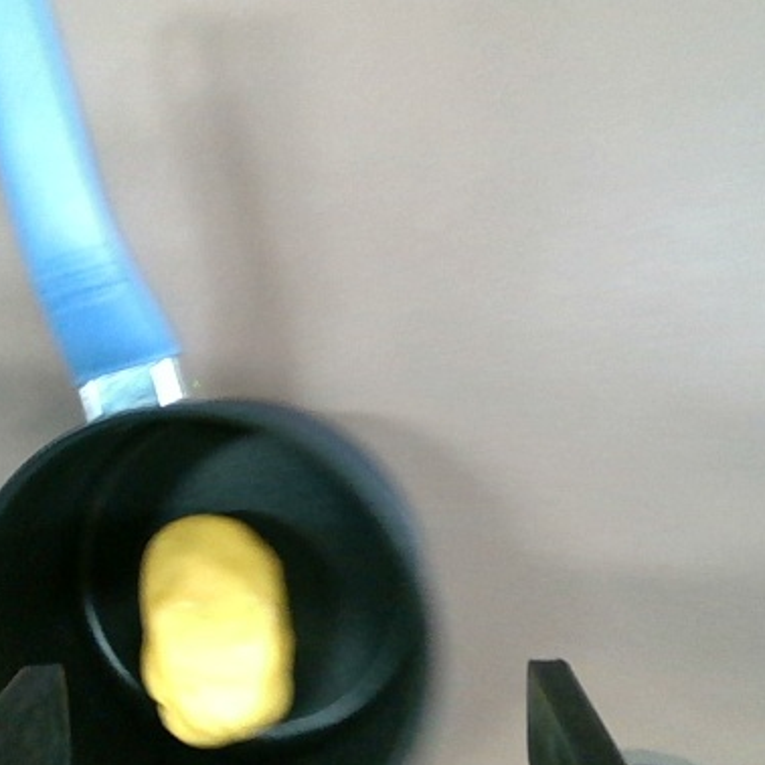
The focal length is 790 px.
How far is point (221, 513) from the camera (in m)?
0.34
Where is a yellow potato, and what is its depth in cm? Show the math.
Pixel: (211, 598)
Endpoints: (214, 514), (221, 745)
Size in the image = √((221 − 214)² + (745 − 514)²) = 231 px
Real size ≈ 8.8 cm
Distance = focal length × real size ÷ size in the image = 790 × 8.8 ÷ 231 = 30.1 cm
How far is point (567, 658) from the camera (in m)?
0.33
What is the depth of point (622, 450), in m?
0.33
